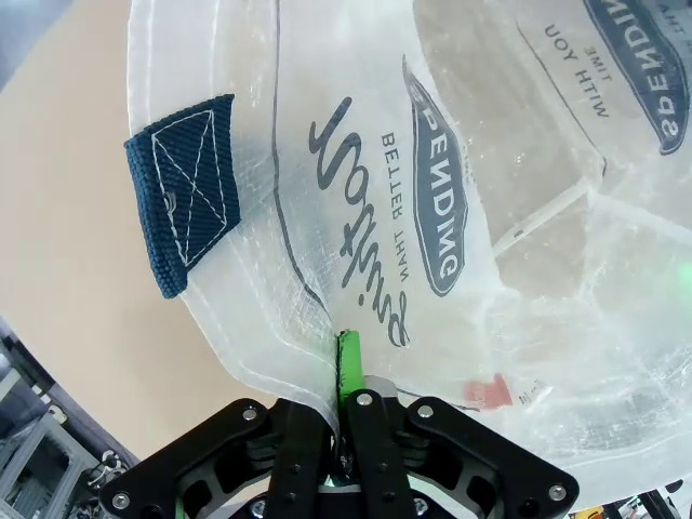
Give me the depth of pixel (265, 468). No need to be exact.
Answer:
Pixel (265, 468) sits about 11 centimetres away.
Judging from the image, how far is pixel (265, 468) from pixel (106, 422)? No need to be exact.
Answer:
Roughly 42 centimetres in a straight line.
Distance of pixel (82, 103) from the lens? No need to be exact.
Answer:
Around 26 centimetres.
